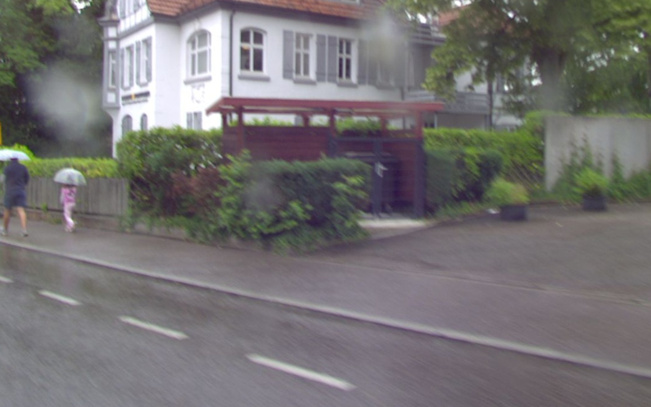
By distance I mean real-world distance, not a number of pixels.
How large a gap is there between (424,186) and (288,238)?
13.7 feet

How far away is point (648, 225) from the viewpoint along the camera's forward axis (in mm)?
10719

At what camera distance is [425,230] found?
11.9 meters

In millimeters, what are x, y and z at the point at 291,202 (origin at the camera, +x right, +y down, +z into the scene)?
(-521, -16, 9718)

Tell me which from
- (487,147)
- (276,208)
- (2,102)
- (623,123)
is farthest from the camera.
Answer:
(2,102)

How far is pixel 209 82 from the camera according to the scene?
25222 millimetres

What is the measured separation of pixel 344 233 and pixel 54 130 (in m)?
30.7

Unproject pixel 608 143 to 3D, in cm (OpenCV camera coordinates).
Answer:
(749, -155, 1650)

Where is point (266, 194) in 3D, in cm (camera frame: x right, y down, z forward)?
(-94, -14, 1007)

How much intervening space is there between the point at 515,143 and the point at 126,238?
32.1 ft

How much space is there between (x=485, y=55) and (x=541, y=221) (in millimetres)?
10745

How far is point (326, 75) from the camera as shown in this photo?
27198 mm

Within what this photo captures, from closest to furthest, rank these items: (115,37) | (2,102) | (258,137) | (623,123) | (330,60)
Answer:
(258,137) < (623,123) < (330,60) < (115,37) < (2,102)

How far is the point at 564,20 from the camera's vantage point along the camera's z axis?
2378 cm

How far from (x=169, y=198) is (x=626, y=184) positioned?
11.6 meters

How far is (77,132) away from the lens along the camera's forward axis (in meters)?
36.7

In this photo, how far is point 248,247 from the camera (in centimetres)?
1034

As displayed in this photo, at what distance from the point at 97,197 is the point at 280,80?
521 inches

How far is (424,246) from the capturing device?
9.78 m

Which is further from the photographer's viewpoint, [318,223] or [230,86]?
[230,86]

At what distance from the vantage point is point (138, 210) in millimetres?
13114

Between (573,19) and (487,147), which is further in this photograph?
(573,19)
